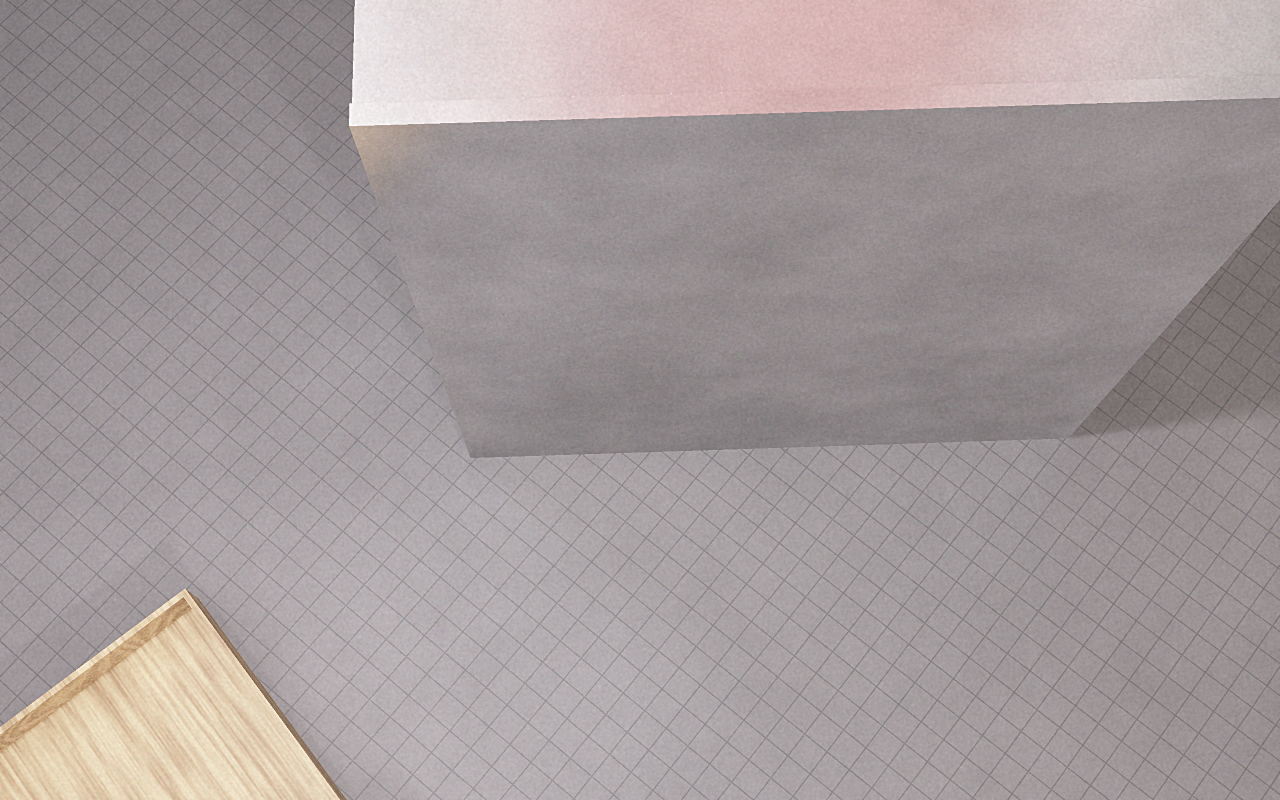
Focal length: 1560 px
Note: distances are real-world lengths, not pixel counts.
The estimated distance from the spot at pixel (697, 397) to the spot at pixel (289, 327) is 196 millimetres.
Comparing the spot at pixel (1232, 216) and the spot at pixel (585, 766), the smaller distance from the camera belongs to the spot at pixel (1232, 216).
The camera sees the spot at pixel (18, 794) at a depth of 610 millimetres.
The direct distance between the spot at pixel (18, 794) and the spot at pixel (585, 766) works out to 222 millimetres.
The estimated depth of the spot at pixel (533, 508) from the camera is 650 millimetres.
